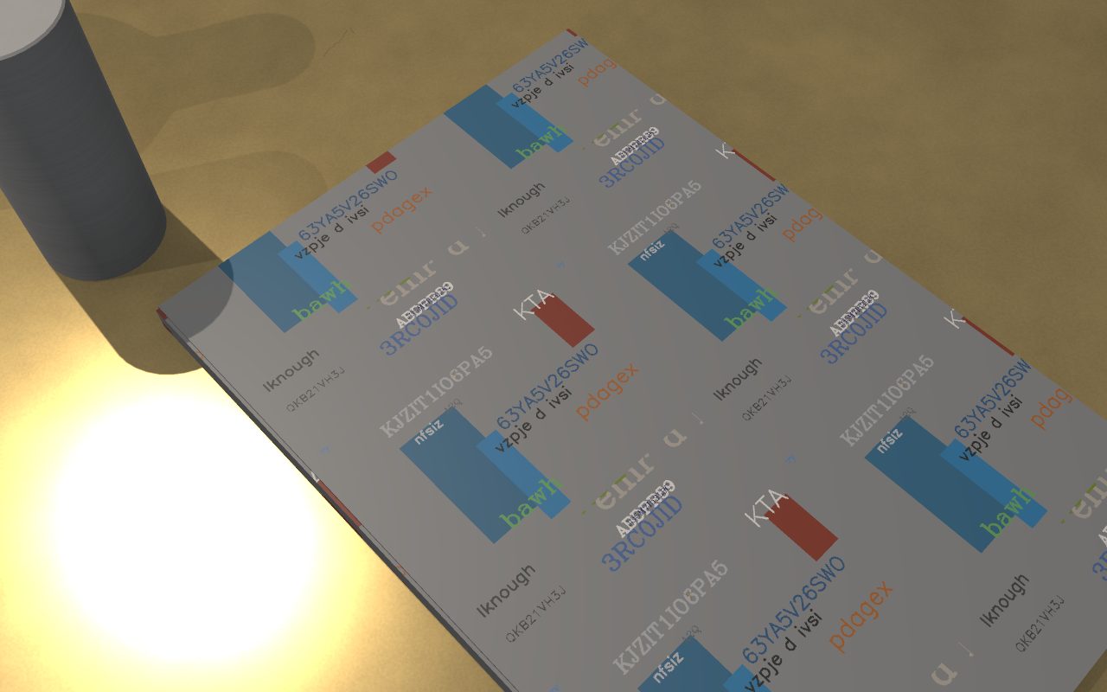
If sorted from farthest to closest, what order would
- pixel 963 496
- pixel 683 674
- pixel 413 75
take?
pixel 413 75
pixel 963 496
pixel 683 674

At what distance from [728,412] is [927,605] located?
2.74 inches

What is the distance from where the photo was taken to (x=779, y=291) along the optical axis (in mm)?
324

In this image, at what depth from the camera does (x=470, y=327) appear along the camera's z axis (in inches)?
12.45

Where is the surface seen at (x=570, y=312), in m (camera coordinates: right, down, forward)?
(0.005, -0.009, 0.319)

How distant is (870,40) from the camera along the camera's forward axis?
1.286 ft

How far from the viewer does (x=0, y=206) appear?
349mm

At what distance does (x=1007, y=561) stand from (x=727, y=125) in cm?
16.5

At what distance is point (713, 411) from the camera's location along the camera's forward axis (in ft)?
0.995

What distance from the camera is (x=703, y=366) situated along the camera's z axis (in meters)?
0.311

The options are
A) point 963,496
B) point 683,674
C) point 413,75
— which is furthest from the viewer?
point 413,75

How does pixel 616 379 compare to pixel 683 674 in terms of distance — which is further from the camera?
pixel 616 379

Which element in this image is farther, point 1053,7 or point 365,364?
point 1053,7

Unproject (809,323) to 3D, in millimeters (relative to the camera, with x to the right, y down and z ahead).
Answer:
(73, -7, 318)

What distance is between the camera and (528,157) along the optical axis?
0.349m

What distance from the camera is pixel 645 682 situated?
0.869 feet

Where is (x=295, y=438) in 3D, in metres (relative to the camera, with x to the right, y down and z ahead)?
(-0.069, 0.025, 0.297)

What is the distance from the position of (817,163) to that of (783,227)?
3.9cm

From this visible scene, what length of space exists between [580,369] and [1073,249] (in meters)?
0.161

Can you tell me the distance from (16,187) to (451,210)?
0.119 m

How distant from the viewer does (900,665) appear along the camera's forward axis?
268mm

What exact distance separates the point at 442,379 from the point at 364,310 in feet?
0.107
